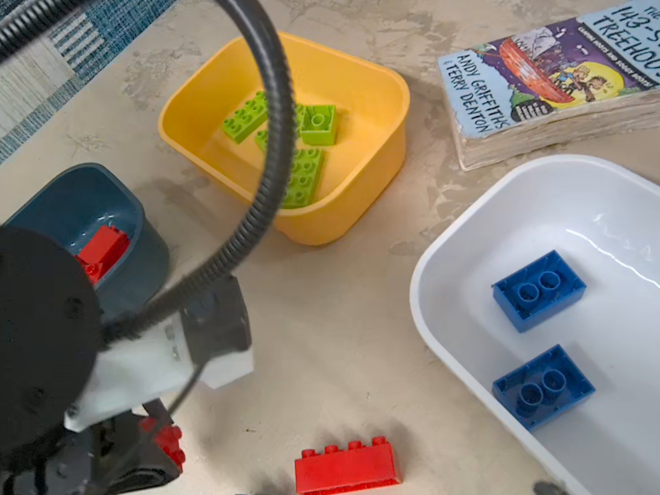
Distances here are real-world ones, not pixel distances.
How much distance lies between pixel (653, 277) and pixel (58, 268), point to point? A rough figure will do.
My estimate is 14 inches.
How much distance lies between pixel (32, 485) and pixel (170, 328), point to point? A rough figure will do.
My estimate is 4 inches.
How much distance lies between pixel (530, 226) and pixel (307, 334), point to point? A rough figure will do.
My estimate is 8 inches.
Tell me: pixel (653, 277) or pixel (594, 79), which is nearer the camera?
Pixel (653, 277) is the nearer one.
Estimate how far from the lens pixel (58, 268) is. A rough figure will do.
Depth: 5 inches.
